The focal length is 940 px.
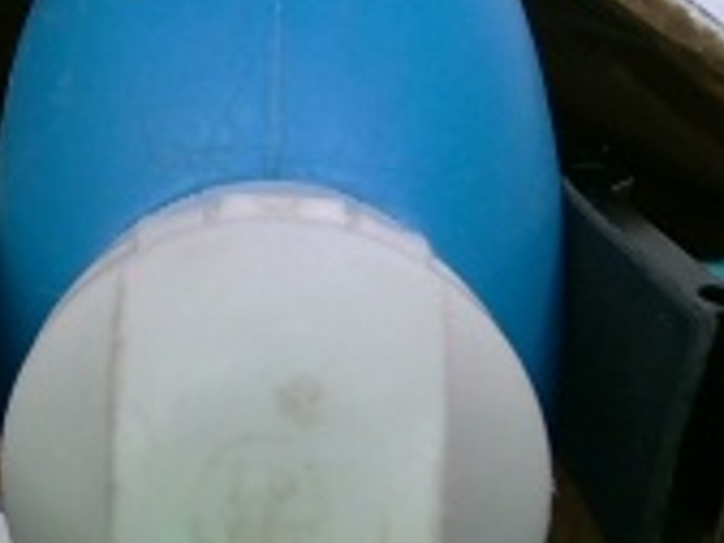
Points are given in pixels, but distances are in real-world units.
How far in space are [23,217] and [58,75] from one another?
0.045ft

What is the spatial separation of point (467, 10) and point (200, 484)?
53mm

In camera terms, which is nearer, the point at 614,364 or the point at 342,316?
the point at 342,316

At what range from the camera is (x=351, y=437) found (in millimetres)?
58

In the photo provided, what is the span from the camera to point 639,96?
14.2cm

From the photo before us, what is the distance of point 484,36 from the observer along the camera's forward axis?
0.294 feet

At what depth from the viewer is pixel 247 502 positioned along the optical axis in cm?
5.7

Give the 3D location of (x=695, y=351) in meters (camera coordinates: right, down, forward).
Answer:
(0.026, 0.006, 0.081)

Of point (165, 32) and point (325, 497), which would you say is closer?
point (325, 497)

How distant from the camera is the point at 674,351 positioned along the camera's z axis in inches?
3.28

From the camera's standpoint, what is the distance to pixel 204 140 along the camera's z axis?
0.08m

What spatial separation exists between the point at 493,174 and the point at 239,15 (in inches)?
1.06

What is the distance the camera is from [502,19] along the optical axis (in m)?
0.09

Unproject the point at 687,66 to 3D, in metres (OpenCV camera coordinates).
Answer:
(0.036, -0.023, 0.113)

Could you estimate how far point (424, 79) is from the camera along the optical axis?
0.274 ft

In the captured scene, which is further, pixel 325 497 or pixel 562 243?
pixel 562 243

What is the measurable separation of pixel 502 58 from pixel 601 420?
0.115 ft
